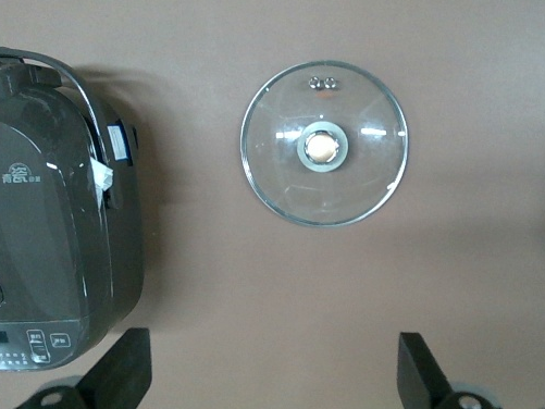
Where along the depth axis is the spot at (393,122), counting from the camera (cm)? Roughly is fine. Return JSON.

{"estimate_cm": 58}

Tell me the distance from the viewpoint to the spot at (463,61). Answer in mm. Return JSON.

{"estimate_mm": 560}

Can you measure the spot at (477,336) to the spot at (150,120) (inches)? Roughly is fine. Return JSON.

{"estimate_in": 23}

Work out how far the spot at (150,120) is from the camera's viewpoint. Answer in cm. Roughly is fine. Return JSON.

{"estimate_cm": 64}

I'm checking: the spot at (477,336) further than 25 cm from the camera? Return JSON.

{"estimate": true}

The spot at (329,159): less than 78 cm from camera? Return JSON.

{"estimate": true}

